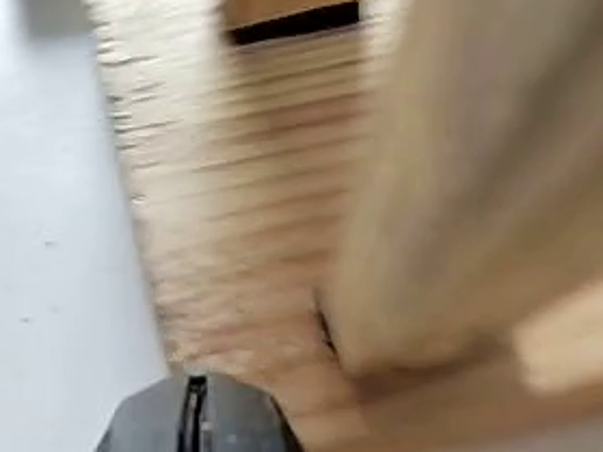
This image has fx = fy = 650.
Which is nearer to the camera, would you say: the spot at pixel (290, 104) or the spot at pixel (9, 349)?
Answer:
The spot at pixel (9, 349).
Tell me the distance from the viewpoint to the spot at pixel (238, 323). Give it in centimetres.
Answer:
Roughly 13.0 cm.
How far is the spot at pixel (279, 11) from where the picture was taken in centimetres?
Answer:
Roughly 17.9 cm.
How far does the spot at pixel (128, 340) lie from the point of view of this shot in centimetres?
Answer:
Roughly 14.7 cm.
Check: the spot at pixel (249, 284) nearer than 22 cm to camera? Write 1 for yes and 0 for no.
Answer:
1
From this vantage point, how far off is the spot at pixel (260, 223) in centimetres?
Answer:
Roughly 14.7 cm.
